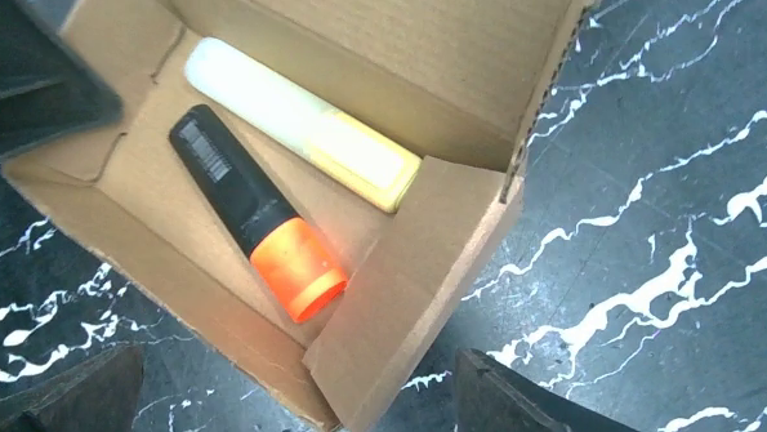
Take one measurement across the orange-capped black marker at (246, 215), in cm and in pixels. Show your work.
Real span: about 2.6 cm
Opposite edges: (228, 229), (279, 191)
Apparent span = sqrt((279 - 228)^2 + (229 - 191)^2) = 64 px
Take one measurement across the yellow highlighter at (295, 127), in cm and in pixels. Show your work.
Real span: about 2.3 cm
Opposite edges: (284, 146), (315, 96)
Apparent span = sqrt((315 - 284)^2 + (146 - 96)^2) = 59 px
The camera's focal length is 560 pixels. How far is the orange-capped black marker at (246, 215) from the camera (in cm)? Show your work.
Depth = focal length * real span / apparent span = 560 * 2.6 / 64 = 22.8 cm
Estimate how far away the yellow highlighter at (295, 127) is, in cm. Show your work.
Depth = focal length * real span / apparent span = 560 * 2.3 / 59 = 21.8 cm
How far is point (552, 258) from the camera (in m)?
0.23
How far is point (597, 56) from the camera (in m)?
0.23
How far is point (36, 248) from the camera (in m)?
0.28
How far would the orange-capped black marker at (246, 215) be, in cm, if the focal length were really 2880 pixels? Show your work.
Depth = focal length * real span / apparent span = 2880 * 2.6 / 64 = 117.0 cm
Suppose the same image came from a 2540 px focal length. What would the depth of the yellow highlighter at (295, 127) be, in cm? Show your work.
Depth = focal length * real span / apparent span = 2540 * 2.3 / 59 = 99.0 cm
